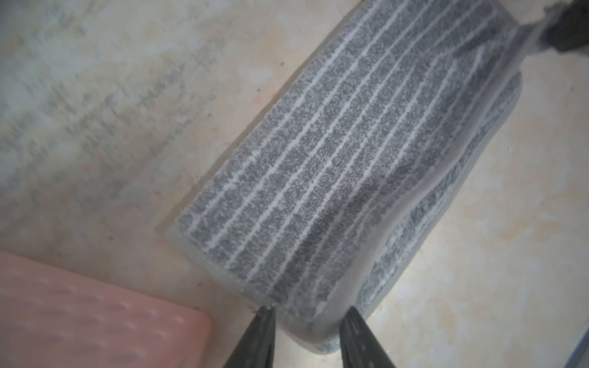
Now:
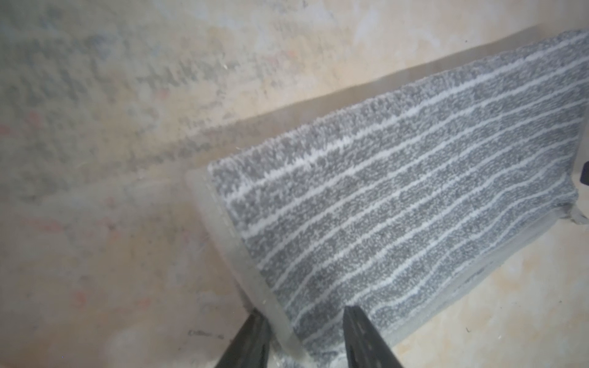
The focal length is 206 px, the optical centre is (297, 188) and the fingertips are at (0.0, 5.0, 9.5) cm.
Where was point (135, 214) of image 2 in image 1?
[167, 180]
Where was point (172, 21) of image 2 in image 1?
[140, 63]
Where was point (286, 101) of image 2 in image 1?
[223, 67]
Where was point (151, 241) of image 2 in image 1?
[182, 192]
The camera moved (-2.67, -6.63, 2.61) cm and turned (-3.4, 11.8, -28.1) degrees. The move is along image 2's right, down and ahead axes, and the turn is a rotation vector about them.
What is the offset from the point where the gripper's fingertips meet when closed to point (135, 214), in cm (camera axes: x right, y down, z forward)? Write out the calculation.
In image 1: (167, 180)
Lens distortion: small
With the camera's turn undone = (167, 180) rotated by (3.4, -11.8, 28.1) degrees = (124, 83)
Parallax in y = 83 - 214 = -131 px
Pixels from centre = 83 - 188 = -105 px
Depth = (focal length * move down - pixels from centre * move ahead) / parallax = (206 * (-6.63) - (-105) * 2.61) / (-131) = (-1365.78 - (-274.05)) / (-131) = -1091.73 / (-131) = 8.3 cm
Right of the camera = (x - centre x) * depth / focal length = (135 - 297) * 8.3 / 206 = -6.5 cm
Down from the camera = (y - centre y) * depth / focal length = (214 - 188) * 8.3 / 206 = 1.0 cm
Offset = (right, down, depth) - fingertips = (-6.5, 1.0, 8.3) - (0.0, 5.0, 9.5) = (-6.5, -4.0, -1.2) cm
Between the fingers? no
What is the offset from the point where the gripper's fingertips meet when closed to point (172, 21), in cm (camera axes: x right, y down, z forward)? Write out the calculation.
In image 1: (140, 63)
Lens distortion: small
With the camera's turn undone = (140, 63) rotated by (3.4, -11.8, 28.1) degrees = (157, -63)
Parallax in y = -63 - 21 = -84 px
Pixels from centre = -63 - 188 = -251 px
Depth = (focal length * move down - pixels from centre * move ahead) / parallax = (206 * (-6.63) - (-251) * 2.61) / (-84) = (-1365.78 - (-655.11)) / (-84) = -710.67 / (-84) = 8.5 cm
Right of the camera ≈ -5.2 cm
Down from the camera ≈ -6.5 cm
Offset = (right, down, depth) - fingertips = (-5.2, -6.5, 8.5) - (0.0, 5.0, 9.5) = (-5.2, -11.5, -1.0) cm
Between the fingers? no
